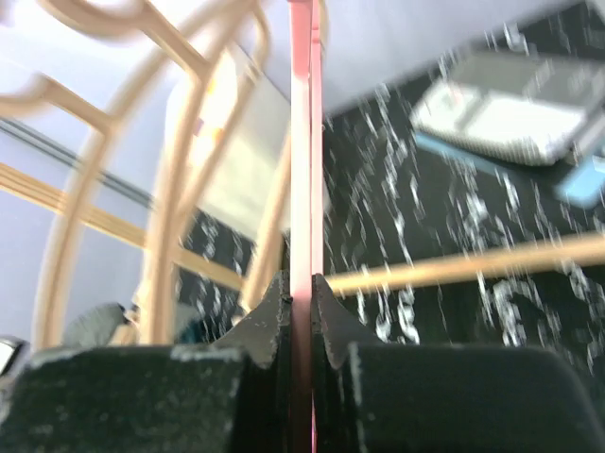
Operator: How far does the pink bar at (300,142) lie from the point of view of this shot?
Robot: The depth is 12.8 cm.
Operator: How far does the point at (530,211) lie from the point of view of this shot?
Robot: The depth is 53.6 cm.
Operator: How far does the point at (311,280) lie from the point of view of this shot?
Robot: The depth is 11.3 cm.
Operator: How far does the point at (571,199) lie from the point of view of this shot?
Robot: The depth is 51.1 cm.
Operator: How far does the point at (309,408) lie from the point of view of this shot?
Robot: The depth is 9.8 cm.
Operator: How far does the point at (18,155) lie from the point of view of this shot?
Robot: The depth is 87.9 cm.
